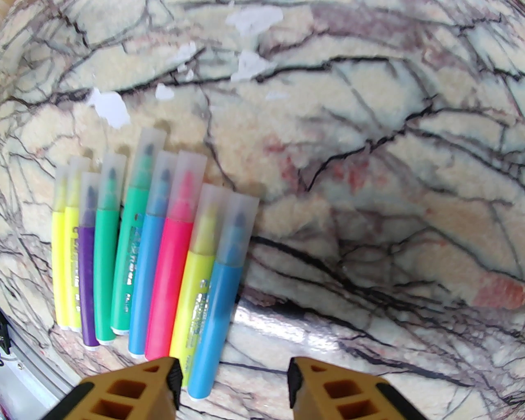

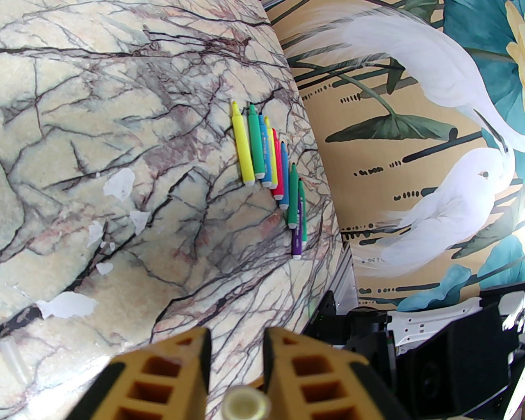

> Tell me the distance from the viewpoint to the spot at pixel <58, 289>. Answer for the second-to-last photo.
17.2 cm
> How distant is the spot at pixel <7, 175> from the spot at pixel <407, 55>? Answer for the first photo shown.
36.9 cm
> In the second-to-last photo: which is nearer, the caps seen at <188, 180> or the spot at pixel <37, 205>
The caps seen at <188, 180>
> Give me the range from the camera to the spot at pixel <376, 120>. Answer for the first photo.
12.3 cm
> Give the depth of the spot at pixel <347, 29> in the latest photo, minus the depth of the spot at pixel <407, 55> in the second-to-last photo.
42.4 cm
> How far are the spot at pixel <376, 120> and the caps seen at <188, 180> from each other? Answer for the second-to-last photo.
10.3 cm
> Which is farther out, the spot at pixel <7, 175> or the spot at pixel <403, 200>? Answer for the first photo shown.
The spot at pixel <7, 175>
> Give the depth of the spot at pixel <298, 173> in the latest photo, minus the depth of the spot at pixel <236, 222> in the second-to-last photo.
37.9 cm
